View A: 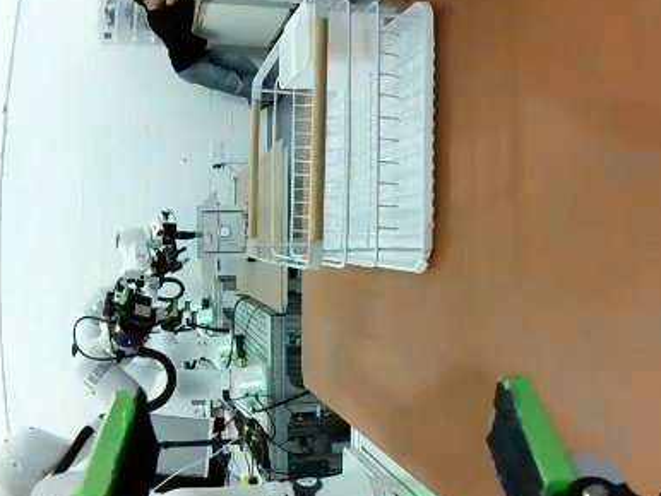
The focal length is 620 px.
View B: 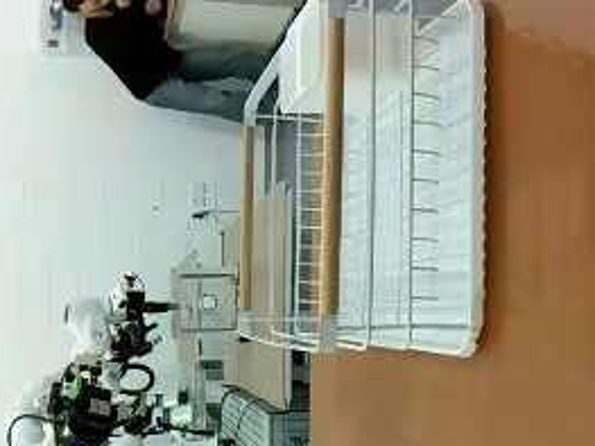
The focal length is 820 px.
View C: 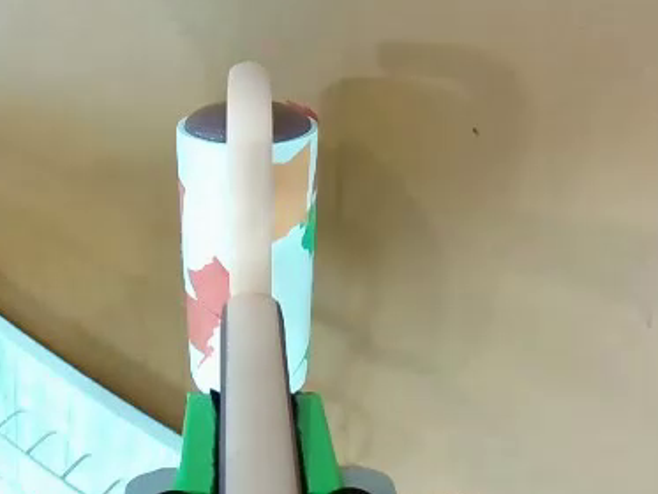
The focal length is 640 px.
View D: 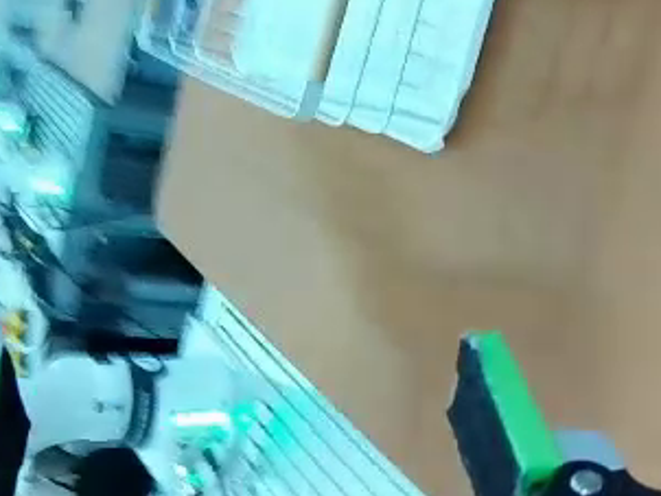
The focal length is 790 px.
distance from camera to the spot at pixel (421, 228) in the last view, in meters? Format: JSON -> {"result_m": 0.65}
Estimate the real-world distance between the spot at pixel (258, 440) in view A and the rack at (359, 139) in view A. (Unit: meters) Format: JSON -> {"result_m": 1.78}
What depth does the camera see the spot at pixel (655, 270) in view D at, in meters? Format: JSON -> {"result_m": 0.46}
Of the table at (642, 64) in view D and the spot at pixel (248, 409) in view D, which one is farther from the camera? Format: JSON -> {"result": "spot at pixel (248, 409) in view D"}
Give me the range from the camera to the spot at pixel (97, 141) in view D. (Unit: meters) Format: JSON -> {"result_m": 1.95}
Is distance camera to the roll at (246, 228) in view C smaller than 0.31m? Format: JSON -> {"result": true}
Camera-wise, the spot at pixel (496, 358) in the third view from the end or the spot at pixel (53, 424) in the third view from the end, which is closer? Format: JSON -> {"result": "spot at pixel (496, 358) in the third view from the end"}
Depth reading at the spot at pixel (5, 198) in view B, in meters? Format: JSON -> {"result_m": 4.87}
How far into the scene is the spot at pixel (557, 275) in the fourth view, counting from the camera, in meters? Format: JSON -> {"result_m": 0.52}
